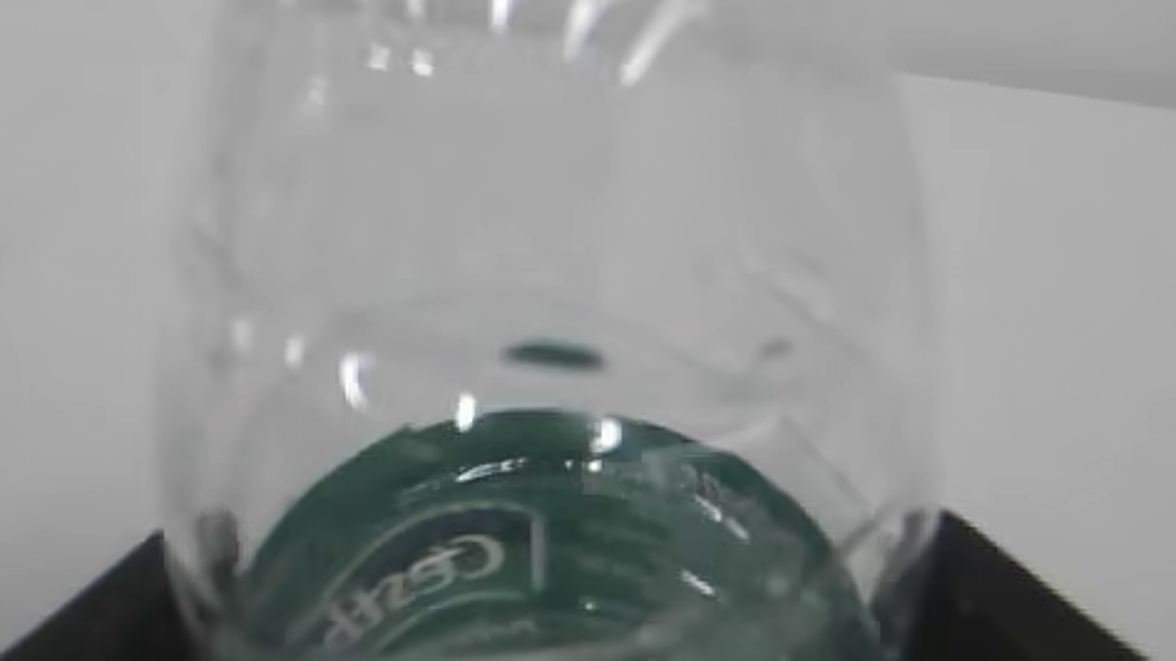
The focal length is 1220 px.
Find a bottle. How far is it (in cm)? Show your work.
Pixel: (548, 381)
Endpoints: (165, 342), (931, 342)
Span in the image = 931 - 165 = 766 px
True span ≈ 17.2 cm
Distance = focal length × true span / span in the image = 1220 × 17.2 / 766 = 27.4 cm
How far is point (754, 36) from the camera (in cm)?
39.0
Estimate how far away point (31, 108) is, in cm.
36.4
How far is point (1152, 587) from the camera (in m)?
0.214
